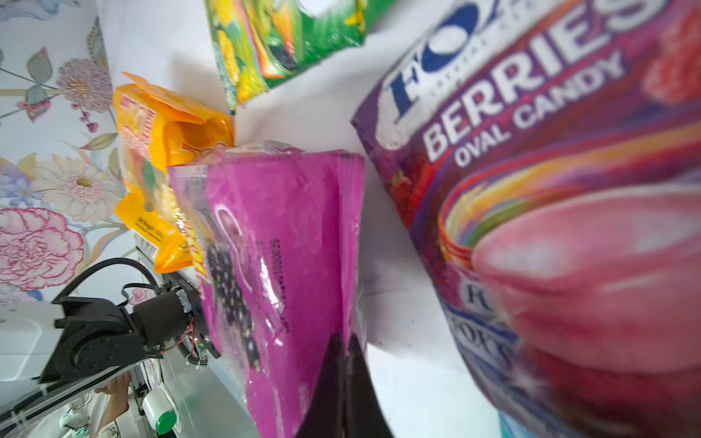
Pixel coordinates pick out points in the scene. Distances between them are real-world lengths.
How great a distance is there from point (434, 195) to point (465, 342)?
0.156 ft

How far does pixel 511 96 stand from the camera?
6.1 cm

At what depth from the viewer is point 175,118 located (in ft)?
0.612

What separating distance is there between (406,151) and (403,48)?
0.058 m

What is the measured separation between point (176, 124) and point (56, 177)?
511 millimetres

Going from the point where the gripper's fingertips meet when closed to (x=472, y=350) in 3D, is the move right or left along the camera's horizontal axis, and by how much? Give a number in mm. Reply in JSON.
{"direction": "right", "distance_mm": 44}

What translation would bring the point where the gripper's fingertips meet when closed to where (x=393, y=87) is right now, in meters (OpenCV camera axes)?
(0.023, -0.097, 0.007)

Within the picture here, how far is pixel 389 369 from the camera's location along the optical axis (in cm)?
15.8

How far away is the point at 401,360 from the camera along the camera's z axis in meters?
0.151

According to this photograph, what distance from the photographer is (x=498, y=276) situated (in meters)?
0.064

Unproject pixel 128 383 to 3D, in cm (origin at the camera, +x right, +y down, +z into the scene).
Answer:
(-84.6, 65.9, 97.7)

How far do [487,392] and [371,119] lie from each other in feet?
0.358

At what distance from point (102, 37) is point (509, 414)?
0.772 meters

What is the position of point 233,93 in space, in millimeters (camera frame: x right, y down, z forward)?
(-80, -80, 183)

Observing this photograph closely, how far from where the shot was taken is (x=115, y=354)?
29.4cm

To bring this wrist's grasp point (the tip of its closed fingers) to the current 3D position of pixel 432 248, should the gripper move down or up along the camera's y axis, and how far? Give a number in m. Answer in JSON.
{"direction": "up", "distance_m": 0.037}

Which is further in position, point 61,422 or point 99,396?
point 99,396

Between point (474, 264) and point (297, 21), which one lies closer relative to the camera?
point (474, 264)

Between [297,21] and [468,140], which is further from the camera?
[297,21]

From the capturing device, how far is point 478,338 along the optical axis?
7.5 centimetres

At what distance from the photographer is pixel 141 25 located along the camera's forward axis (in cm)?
32.4

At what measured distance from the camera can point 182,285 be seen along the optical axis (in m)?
0.379

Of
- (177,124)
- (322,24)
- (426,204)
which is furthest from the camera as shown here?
(177,124)

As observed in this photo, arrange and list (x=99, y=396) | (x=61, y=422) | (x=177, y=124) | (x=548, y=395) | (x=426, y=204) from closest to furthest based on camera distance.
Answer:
(x=548, y=395)
(x=426, y=204)
(x=177, y=124)
(x=61, y=422)
(x=99, y=396)

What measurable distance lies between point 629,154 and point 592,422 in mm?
52

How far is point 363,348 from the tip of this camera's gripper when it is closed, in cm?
3.2

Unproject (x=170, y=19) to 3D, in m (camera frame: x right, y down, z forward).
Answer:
(-0.186, -0.193, 0.267)
